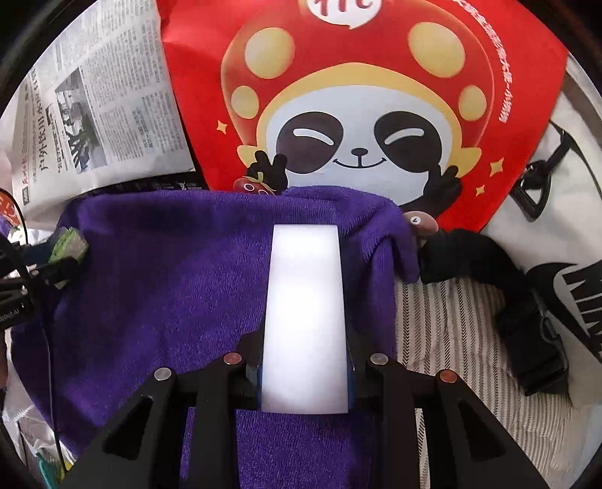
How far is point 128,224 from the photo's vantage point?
0.162 meters

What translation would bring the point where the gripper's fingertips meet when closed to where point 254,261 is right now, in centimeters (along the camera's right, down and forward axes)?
(-3.5, -3.2, 2.1)

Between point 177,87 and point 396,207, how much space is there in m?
0.152

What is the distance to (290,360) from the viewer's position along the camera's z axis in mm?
72

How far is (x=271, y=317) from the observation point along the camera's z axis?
0.081 meters

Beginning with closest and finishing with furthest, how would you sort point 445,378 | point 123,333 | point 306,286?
point 445,378 → point 306,286 → point 123,333

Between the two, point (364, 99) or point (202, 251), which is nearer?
point (364, 99)

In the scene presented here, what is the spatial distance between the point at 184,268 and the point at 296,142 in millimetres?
113

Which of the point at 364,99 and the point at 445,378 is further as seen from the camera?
the point at 364,99

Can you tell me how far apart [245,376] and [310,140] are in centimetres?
11.7

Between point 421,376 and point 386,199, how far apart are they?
97 millimetres

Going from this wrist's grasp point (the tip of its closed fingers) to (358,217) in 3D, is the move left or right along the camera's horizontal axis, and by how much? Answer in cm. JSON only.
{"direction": "right", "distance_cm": 2.9}

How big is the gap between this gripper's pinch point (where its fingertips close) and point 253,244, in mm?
62

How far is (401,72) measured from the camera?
0.246 feet

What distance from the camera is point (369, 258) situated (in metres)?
0.123

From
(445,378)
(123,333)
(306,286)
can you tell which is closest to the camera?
(445,378)

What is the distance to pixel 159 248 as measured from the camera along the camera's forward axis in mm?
158

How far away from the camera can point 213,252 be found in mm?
155

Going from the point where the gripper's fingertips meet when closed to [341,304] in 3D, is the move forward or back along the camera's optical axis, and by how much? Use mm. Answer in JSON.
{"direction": "back", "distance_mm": 47}

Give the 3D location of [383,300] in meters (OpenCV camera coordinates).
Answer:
(0.038, 0.022, 0.108)

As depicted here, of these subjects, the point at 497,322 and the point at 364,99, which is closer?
the point at 364,99

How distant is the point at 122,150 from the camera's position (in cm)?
13.1

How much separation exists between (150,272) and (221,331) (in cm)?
7.8

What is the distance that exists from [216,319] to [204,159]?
108 mm

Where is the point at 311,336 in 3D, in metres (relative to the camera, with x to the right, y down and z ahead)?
(0.002, 0.028, 0.076)

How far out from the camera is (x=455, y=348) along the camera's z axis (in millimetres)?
122

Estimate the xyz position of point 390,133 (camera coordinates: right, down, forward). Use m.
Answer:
(0.044, -0.064, 0.103)
